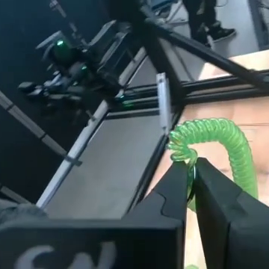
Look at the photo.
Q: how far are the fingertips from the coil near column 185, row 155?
0.9 centimetres.
